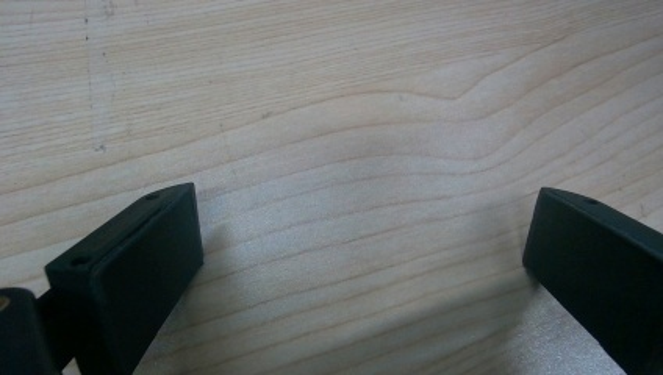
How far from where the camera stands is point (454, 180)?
0.110 metres

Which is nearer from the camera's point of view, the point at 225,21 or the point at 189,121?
the point at 189,121

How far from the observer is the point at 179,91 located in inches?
4.90

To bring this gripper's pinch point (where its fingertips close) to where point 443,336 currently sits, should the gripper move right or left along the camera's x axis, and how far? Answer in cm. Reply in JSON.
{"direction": "right", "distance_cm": 2.0}

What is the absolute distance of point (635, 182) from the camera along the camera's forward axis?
0.109 m

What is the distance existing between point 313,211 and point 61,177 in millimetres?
83

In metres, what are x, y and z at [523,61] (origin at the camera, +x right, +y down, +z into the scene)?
(0.074, -0.049, 0.130)

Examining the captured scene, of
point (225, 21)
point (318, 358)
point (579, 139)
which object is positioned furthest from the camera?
point (225, 21)

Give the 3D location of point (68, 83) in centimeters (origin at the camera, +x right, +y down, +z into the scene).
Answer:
(-9.9, -3.9, 12.6)

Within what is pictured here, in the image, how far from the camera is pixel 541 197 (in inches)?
3.17

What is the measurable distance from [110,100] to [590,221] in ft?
0.487

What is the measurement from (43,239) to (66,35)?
0.087 meters

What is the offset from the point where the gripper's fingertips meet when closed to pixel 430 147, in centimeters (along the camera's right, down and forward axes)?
(2.4, -2.1, 0.1)

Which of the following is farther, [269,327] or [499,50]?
[499,50]

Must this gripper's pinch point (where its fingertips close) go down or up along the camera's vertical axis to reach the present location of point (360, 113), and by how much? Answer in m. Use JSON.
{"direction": "up", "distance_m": 0.034}

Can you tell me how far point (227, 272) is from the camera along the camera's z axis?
0.097 meters

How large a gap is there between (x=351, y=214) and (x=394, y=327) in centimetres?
3.4

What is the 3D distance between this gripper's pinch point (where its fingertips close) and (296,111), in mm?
42

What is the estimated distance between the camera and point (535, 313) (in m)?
0.093

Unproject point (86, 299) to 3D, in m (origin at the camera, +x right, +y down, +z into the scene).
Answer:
(-0.040, 0.018, 0.055)

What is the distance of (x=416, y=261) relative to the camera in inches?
3.88

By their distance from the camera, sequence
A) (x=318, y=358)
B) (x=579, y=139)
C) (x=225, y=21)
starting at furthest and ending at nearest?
(x=225, y=21) > (x=579, y=139) > (x=318, y=358)

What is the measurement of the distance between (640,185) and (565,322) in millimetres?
55

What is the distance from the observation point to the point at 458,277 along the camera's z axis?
97mm

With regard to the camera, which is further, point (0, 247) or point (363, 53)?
point (363, 53)

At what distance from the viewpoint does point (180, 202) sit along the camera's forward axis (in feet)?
0.255
